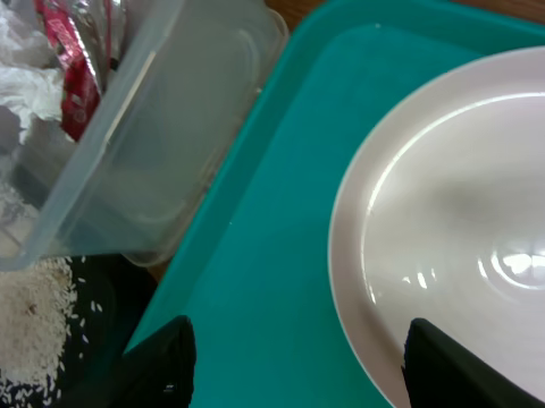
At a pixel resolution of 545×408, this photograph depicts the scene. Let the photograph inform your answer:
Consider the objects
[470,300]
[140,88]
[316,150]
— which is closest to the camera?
[140,88]

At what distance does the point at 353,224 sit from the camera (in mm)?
192

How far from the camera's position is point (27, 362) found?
291mm

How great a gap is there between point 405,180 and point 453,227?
34 millimetres

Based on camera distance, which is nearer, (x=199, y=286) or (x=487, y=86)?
(x=487, y=86)

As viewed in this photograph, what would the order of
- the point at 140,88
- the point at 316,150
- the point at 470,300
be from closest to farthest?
the point at 140,88
the point at 470,300
the point at 316,150

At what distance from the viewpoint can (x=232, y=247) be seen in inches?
9.22

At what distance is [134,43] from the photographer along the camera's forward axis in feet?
0.488

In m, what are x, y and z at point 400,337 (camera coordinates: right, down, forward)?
(0.065, 0.068, 0.182)

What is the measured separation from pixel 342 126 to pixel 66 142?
22.6 centimetres

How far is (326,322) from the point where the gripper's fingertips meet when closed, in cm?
11.5

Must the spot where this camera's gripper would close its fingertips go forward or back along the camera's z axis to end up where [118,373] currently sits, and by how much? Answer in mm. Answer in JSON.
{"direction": "back", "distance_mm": 28}

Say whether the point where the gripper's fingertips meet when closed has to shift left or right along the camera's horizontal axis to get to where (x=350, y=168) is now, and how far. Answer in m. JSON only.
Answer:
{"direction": "right", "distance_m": 0.033}

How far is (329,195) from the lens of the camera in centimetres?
21.3

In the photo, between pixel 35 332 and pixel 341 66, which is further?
pixel 35 332

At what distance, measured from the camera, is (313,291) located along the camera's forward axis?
209 millimetres

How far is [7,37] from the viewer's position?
0.293 m

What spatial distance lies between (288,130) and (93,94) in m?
0.135

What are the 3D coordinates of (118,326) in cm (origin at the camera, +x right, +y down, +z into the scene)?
(-9.5, 7.7, 23.6)

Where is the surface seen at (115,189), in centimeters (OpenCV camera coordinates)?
(-7.8, -0.7, 18.8)

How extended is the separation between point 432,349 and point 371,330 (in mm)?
112

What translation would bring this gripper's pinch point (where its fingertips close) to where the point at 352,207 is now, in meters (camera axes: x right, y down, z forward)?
(0.035, -0.032, 0.096)

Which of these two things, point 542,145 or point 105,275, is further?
point 105,275

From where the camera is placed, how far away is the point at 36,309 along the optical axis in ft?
0.963

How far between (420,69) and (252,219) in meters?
0.131

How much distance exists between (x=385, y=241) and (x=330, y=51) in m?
0.121

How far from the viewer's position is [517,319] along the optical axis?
0.535ft
